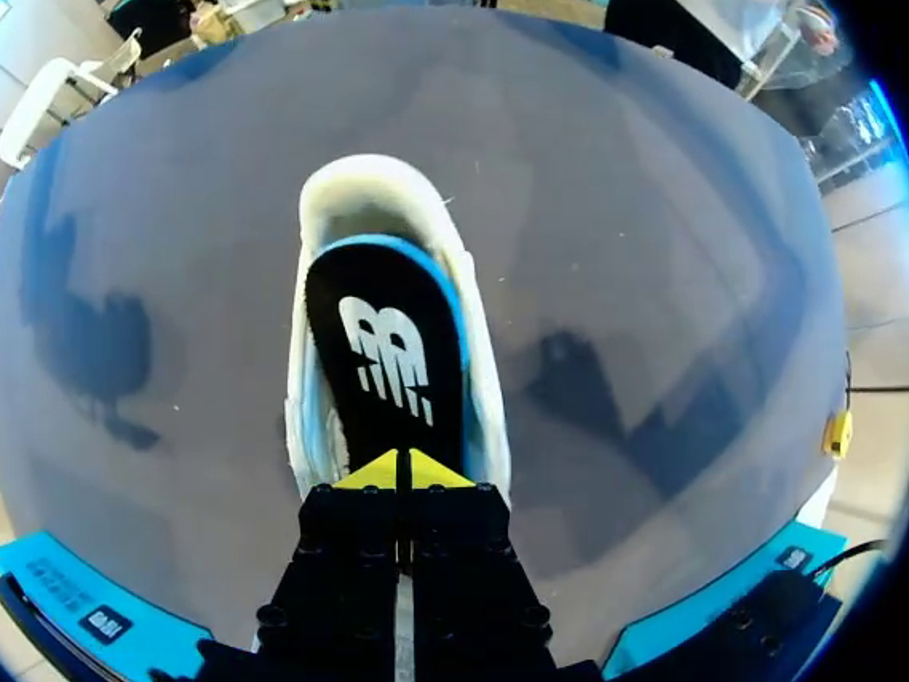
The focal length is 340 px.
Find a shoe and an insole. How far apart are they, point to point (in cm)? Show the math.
Shoe: at (393, 369), depth ≈ 12.3 cm
Insole: at (382, 302), depth ≈ 11.2 cm
Gap in the image plane ≈ 2.4 cm
Depth gap = 12.3 − 11.2 = 1.1 cm
Straight-line distance = √(gap in the image plane² + depth gap²) = √(2.4² + 1.1²) = 2.6 cm
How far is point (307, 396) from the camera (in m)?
0.119
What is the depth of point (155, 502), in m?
0.199
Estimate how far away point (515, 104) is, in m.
0.222
